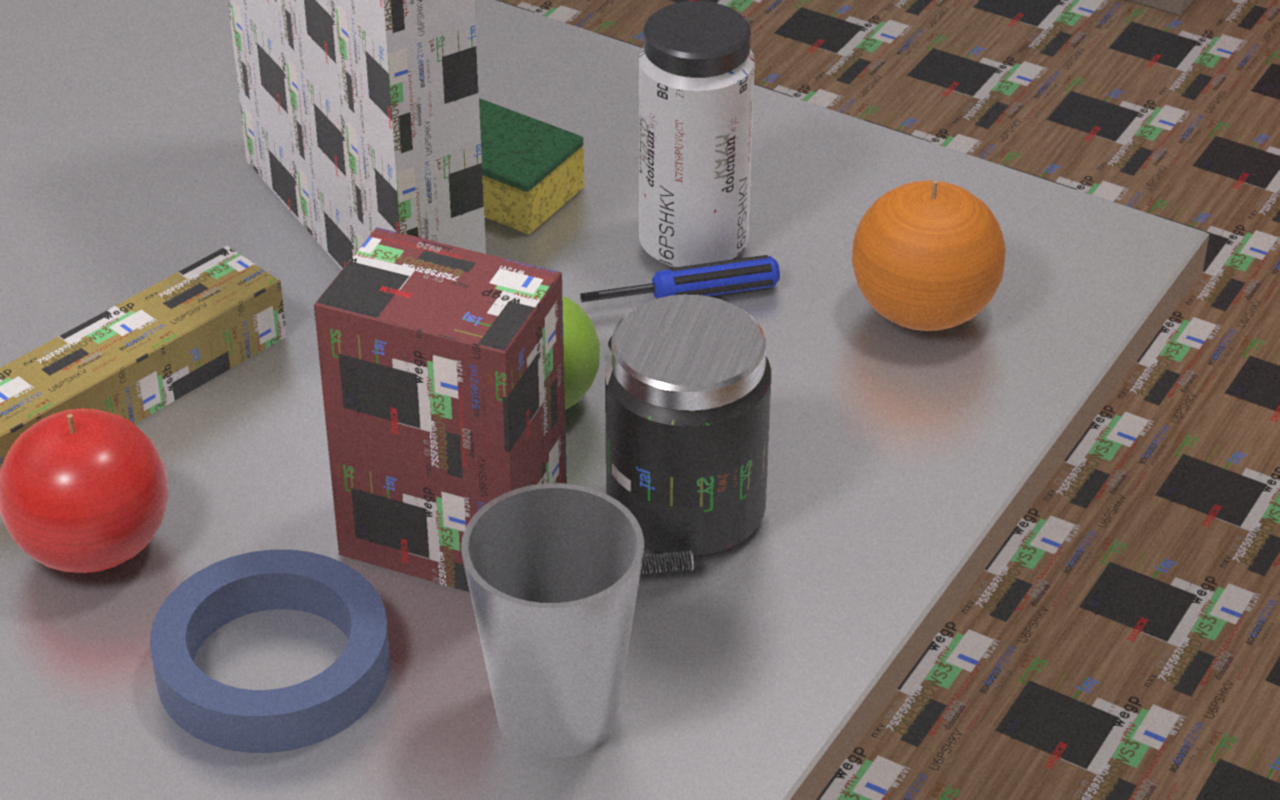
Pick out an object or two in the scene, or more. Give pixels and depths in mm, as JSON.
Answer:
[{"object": "box", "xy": [436, 396], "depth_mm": 1177}]

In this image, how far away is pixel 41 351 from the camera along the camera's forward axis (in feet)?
4.363

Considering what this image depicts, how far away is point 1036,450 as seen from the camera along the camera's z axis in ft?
4.368

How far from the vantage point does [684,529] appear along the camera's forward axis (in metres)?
1.251

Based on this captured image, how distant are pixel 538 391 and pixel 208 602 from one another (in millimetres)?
184

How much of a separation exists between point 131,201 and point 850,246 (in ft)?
1.354

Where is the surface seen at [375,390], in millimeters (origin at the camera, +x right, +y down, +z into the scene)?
(-121, -4, 1190)

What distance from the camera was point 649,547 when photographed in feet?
4.149

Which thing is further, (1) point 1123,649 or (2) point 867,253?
(1) point 1123,649

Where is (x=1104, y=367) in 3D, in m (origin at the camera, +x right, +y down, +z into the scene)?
(0.246, -0.017, 1.383)

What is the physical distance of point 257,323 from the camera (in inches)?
54.29

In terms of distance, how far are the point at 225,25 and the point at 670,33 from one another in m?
0.392

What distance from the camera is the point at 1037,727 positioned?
2.270 m

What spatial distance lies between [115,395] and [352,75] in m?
0.203

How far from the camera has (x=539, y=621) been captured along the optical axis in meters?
1.100

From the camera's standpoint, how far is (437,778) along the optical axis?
1160 mm

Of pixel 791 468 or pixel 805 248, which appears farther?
pixel 805 248

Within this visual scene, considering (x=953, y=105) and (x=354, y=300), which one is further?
(x=953, y=105)
